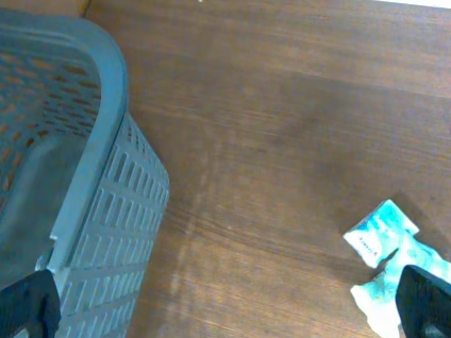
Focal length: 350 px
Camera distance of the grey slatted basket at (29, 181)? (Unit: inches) 20.8 in, roughly.
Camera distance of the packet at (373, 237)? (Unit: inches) 16.4 in, roughly.
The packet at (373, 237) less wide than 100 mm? Yes.
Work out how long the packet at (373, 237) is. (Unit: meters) About 0.074 m, I think.
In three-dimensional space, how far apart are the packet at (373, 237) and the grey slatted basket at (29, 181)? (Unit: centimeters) My estimate is 49.9 cm.
